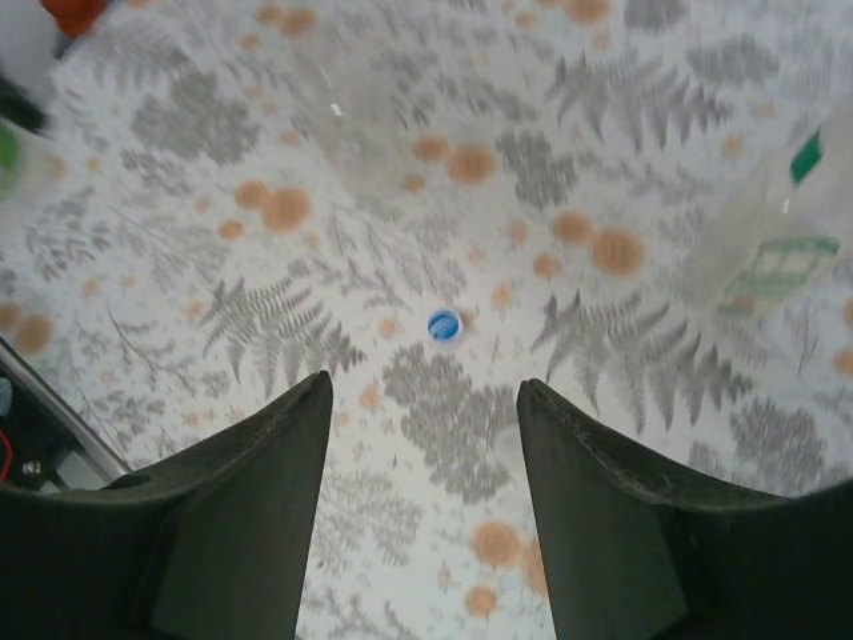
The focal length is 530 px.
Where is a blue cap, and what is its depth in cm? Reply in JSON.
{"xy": [444, 324], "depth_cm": 40.5}
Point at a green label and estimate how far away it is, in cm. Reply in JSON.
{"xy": [771, 254], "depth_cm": 28.8}
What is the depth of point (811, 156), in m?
0.242
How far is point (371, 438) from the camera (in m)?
0.404
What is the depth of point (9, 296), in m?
0.507
